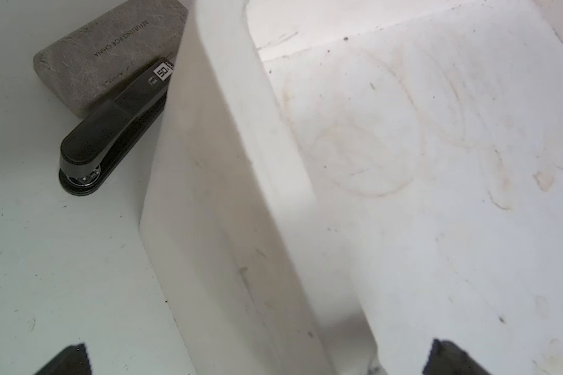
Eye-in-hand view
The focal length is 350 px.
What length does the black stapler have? I'd guess 151 millimeters.
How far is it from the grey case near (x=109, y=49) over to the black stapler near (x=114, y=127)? roughly 90 millimeters
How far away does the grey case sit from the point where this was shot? That's 342 millimeters.
